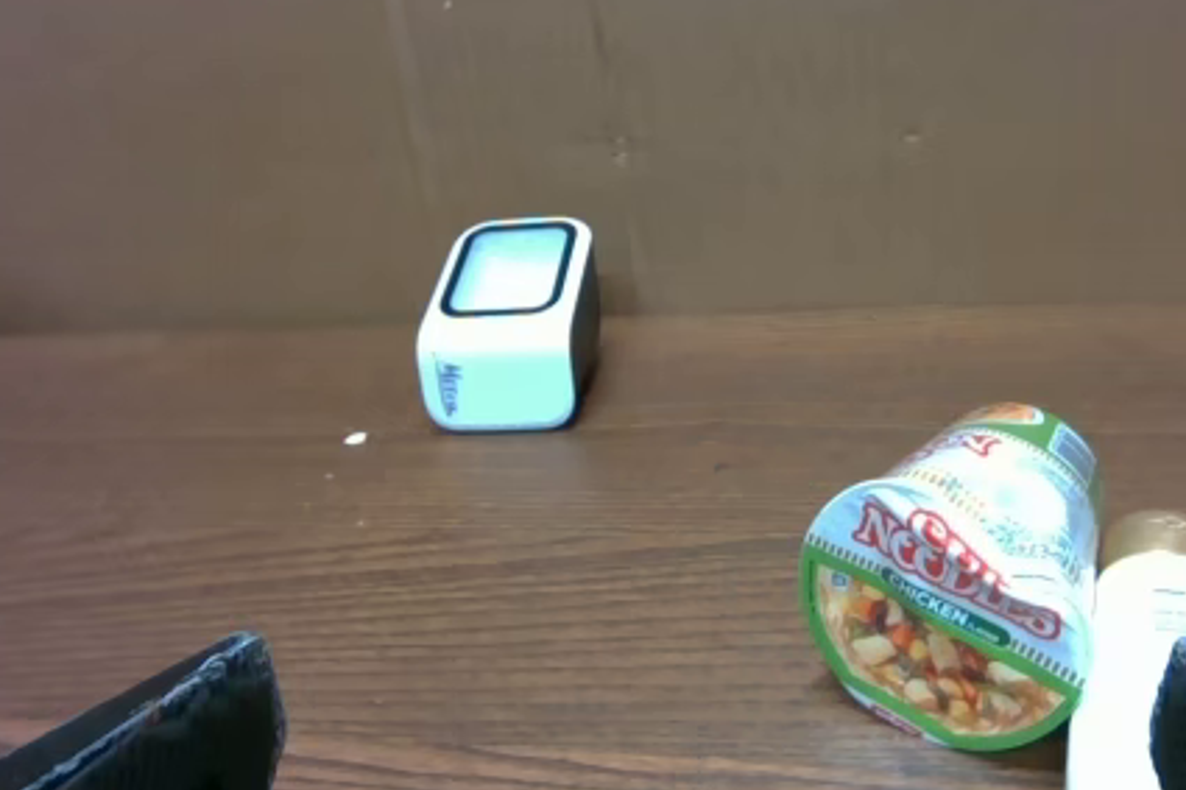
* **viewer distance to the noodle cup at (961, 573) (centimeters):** 27.3
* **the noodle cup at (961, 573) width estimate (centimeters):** 9.4
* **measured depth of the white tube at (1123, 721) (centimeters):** 25.8
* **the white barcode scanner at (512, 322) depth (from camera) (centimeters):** 50.2
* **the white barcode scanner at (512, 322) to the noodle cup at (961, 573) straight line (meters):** 0.306
